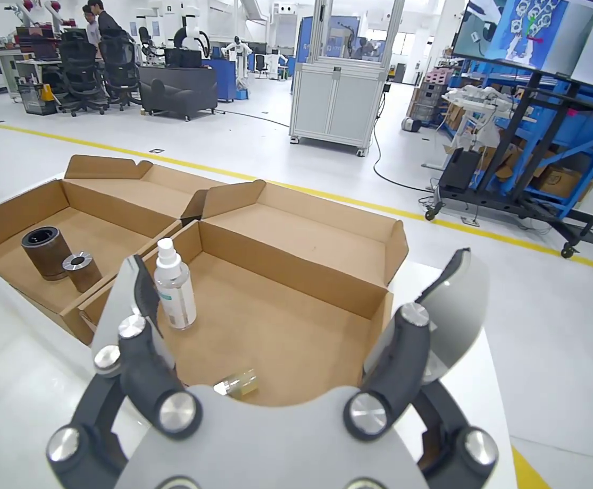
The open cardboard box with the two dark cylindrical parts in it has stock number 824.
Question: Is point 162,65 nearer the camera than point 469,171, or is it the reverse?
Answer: Looks like point 469,171.

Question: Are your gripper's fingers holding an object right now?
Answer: No, the gripper's fingers are open and empty.

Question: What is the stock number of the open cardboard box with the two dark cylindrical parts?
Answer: Stock number 824

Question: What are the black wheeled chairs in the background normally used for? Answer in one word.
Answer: Sitting

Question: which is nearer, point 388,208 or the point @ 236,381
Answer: The point @ 236,381.

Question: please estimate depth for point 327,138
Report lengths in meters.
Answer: Looks like 2.22 m.

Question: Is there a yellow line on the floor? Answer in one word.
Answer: Yes

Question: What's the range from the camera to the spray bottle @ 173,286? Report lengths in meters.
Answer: It's about 0.28 m away.

